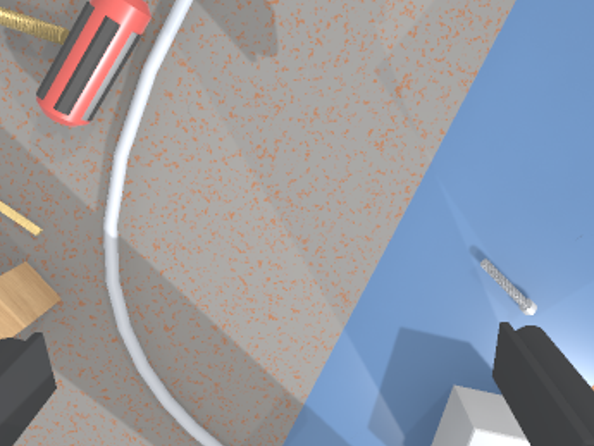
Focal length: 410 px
The Euclidean distance from the cube at (4, 307) to the bolt at (510, 288) measures 8 inches.
The spot at pixel (319, 193) and the screwdriver at (107, 30) are 4 inches apart.
In this image, the depth of the screwdriver at (107, 30) is roughly 5 inches.
The picture puts the spot at pixel (319, 193) at a depth of 6 inches.
Seen from the camera, the cube at (4, 307) lies at a depth of 6 inches.
The spot at pixel (410, 66) and the spot at pixel (76, 393) sit about 8 inches from each other.
The bolt at (510, 288) sits 6 inches from the camera.
